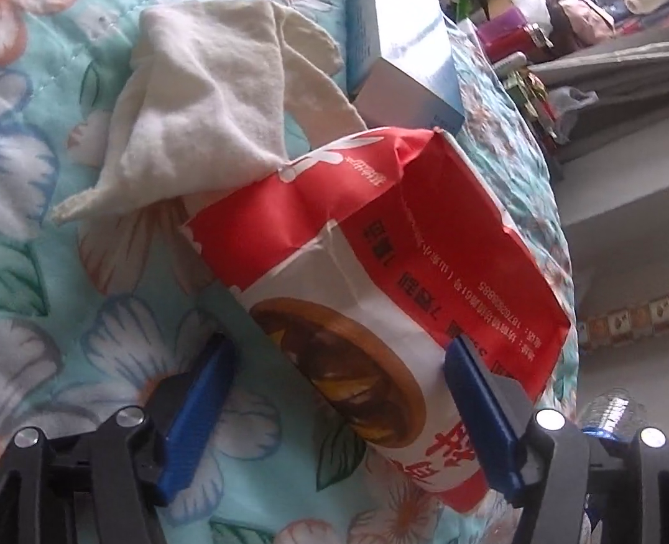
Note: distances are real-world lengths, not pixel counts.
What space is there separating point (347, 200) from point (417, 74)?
0.12 m

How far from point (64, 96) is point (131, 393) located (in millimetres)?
93

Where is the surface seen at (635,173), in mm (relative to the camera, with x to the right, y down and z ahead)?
(1114, -343, 1054)

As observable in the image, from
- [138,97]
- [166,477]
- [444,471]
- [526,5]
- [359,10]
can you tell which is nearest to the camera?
[166,477]

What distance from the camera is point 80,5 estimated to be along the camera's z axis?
9.3 centimetres

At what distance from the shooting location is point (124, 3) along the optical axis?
4.22 inches

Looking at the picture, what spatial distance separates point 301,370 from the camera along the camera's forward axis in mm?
115

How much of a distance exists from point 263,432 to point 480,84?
1.180 feet

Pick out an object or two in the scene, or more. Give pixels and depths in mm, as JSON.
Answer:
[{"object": "blue box", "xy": [397, 50], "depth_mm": 176}, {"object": "white cloth", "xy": [204, 106], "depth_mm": 96}]

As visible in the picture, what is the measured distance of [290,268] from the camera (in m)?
0.10

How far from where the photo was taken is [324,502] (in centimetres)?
11.7

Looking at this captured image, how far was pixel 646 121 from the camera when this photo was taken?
103.7 centimetres

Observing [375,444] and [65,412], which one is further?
[375,444]

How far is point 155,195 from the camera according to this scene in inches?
3.43

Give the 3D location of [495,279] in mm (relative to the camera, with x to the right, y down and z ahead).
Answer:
(58, 3, 130)

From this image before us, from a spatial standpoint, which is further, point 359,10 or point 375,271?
point 359,10

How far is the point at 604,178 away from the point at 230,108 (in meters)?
1.53

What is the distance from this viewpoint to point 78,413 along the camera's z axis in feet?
0.25
